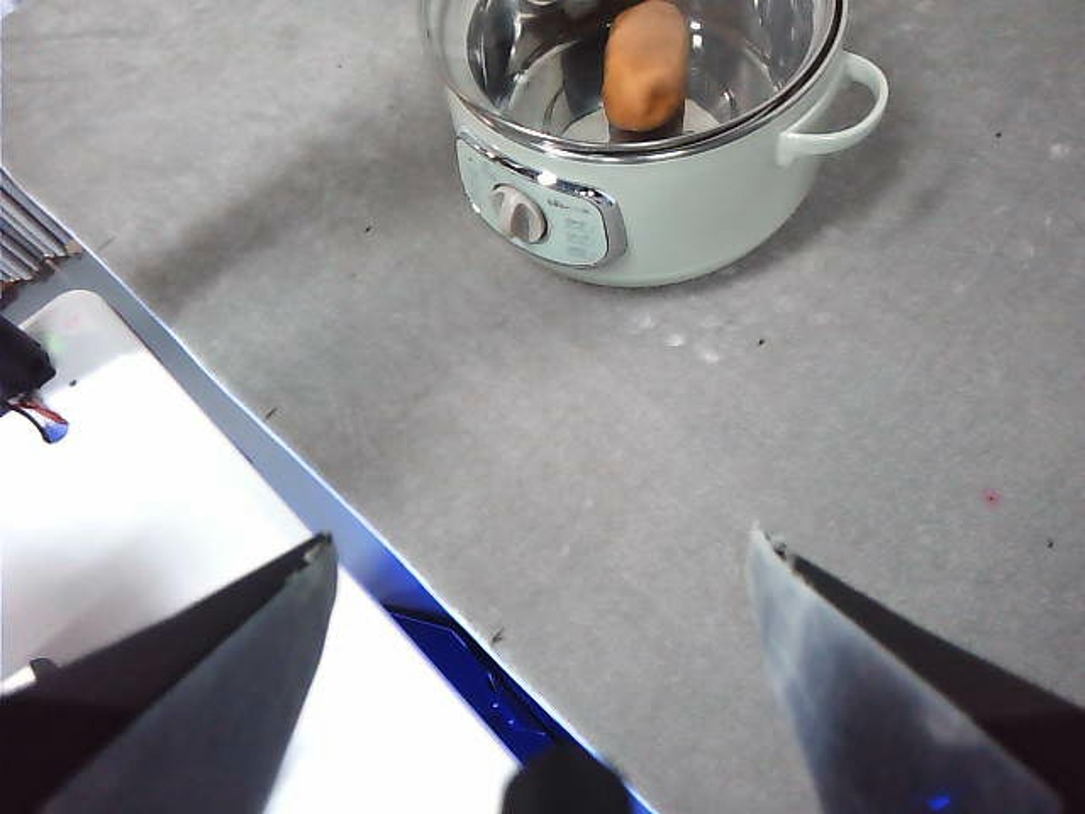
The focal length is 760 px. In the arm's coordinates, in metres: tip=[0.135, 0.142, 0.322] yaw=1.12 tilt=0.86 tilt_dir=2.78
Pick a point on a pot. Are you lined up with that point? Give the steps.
Pot: at (678, 223)
Spot straight below the gripper: (605, 724)
Offset right in the image ≈ 0.050 m
Offset up in the image ≈ 0.260 m
Image right, in the arm's axes = (cos(yaw), sin(yaw)) = (cos(1.12), sin(1.12)) = (0.436, 0.900)
Image up, in the arm's axes = (-sin(yaw), cos(yaw)) = (-0.900, 0.436)
Move = offset right × image right + offset up × image up = 0.050 × (0.436, 0.900) + 0.260 × (-0.900, 0.436) = (-0.212, 0.158) m
Goal = tip + move = (0.135, 0.142) + (-0.212, 0.158) = (-0.077, 0.300) m
Distance to move = √((-0.212)² + 0.158²) = 0.264 m
Lined up (within 0.02 m)? 0.264 ≥ 0.02, so no
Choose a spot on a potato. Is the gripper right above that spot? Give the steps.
Potato: at (648, 65)
Spot straight below the gripper: (605, 724)
Offset right in the image ≈ 0.036 m
Offset up in the image ≈ 0.365 m
Image right, in the arm's axes = (cos(yaw), sin(yaw)) = (cos(1.12), sin(1.12)) = (0.436, 0.900)
Image up, in the arm's axes = (-sin(yaw), cos(yaw)) = (-0.900, 0.436)
Move = offset right × image right + offset up × image up = 0.036 × (0.436, 0.900) + 0.365 × (-0.900, 0.436) = (-0.313, 0.192) m
Goal = tip + move = (0.135, 0.142) + (-0.313, 0.192) = (-0.178, 0.334) m
Distance to move = √((-0.313)² + 0.192²) = 0.367 m
Lined up (within 0.02 m)? 0.367 ≥ 0.02, so no
